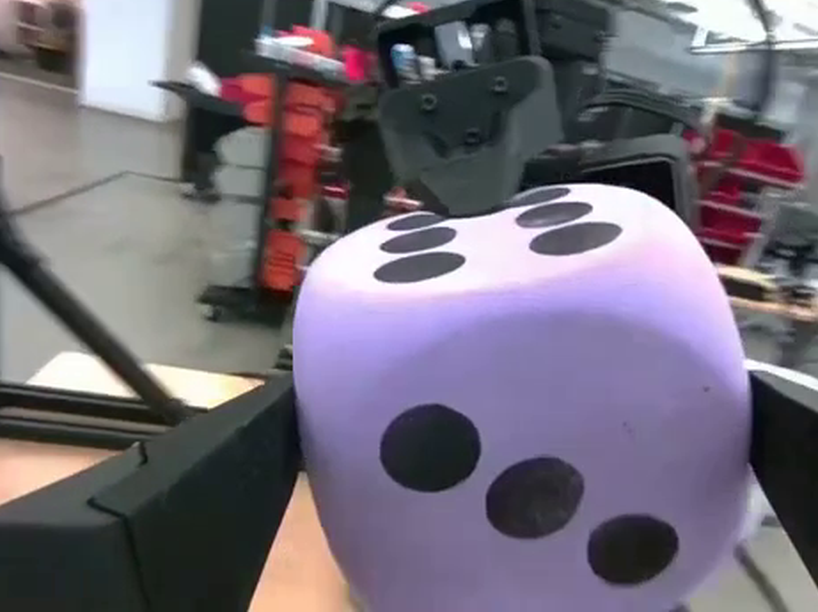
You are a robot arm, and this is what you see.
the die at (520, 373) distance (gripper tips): 19 mm
